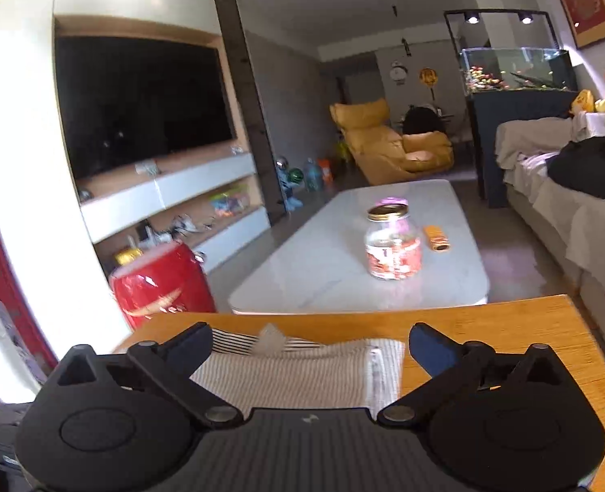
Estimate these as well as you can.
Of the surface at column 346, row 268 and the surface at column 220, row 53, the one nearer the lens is the surface at column 346, row 268.
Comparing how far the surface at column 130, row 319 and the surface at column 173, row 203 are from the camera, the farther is the surface at column 173, row 203.
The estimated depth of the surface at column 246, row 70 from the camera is 2.61m.
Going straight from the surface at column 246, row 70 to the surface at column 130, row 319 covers 2.76m.
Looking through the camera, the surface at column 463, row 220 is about 0.82m away.
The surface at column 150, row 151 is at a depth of 1.78m.
